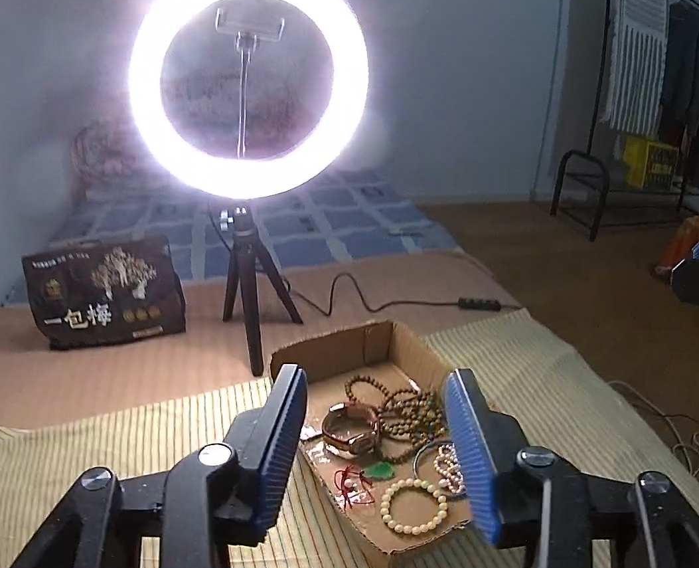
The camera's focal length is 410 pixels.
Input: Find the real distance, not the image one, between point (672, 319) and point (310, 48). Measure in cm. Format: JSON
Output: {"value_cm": 147.8}
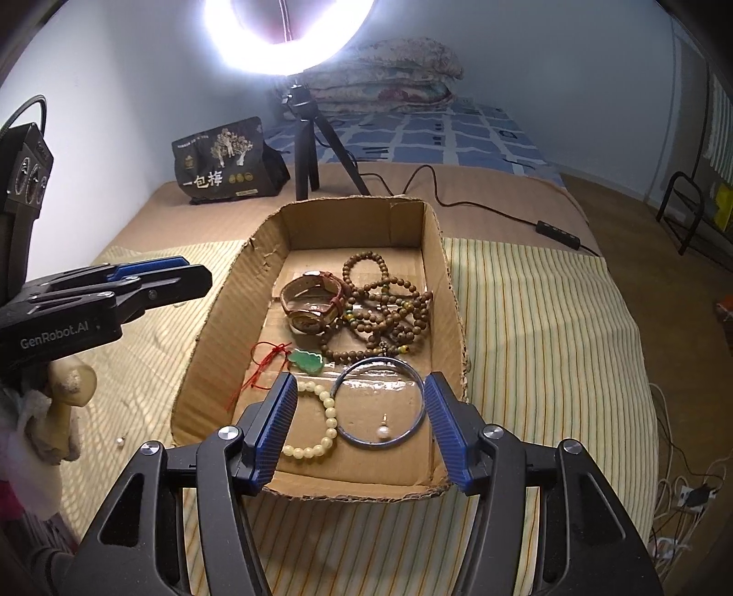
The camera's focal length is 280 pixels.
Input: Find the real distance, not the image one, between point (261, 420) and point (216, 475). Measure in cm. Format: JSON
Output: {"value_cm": 2.8}
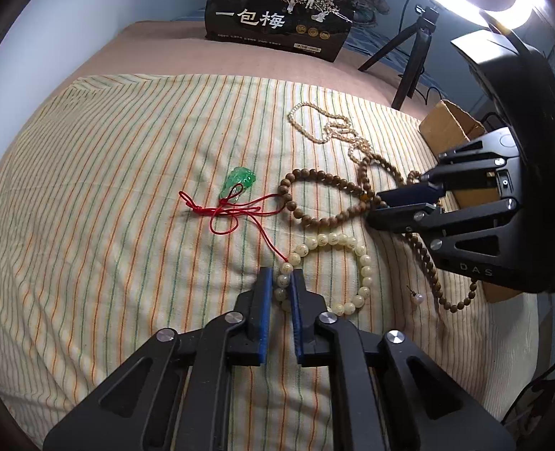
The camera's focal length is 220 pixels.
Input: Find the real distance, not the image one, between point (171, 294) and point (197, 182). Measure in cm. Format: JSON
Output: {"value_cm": 7.2}
